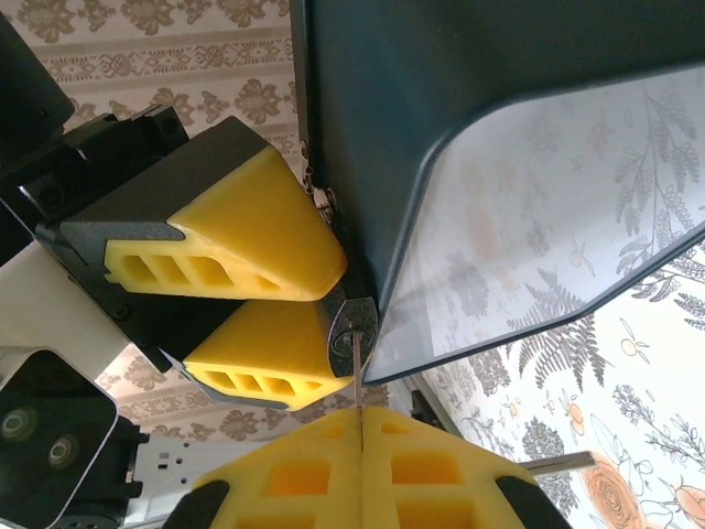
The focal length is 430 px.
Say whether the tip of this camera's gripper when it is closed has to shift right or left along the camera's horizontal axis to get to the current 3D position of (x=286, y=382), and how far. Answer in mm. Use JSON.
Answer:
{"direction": "left", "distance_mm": 24}

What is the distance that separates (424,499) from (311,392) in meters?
0.080

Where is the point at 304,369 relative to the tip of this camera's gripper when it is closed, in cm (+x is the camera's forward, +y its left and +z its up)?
(3.5, 1.6, 0.4)

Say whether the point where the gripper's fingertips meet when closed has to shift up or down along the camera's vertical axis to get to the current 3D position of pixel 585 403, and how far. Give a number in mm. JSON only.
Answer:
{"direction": "down", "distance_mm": 41}

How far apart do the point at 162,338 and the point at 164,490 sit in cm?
30.3

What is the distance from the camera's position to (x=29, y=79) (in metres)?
0.166

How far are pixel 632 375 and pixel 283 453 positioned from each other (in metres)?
0.186

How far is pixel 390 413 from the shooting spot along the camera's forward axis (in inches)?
3.40

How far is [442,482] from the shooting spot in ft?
0.246

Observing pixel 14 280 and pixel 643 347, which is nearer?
pixel 14 280

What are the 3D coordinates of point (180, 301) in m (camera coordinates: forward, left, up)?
(0.160, 0.065, -0.014)

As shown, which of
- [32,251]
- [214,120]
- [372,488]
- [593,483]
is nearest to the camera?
[372,488]

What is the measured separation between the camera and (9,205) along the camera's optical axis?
0.403 feet

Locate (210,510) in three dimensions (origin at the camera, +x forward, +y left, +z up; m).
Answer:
(0.057, 0.019, -0.033)

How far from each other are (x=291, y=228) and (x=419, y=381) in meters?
0.521

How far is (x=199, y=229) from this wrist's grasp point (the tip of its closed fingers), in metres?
0.056

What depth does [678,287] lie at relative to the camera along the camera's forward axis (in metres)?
0.164

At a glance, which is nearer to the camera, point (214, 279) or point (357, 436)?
point (357, 436)

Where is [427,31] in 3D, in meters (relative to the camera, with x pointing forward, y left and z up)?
(0.063, -0.011, 0.034)

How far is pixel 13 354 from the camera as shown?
123 millimetres

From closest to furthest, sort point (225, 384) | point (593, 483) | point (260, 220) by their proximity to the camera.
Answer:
point (260, 220)
point (225, 384)
point (593, 483)

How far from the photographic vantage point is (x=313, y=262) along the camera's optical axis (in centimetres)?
10.4

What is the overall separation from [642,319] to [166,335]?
195 mm

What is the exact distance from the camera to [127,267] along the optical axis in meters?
0.115

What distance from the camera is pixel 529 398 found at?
11.56 inches

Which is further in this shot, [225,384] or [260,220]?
[225,384]
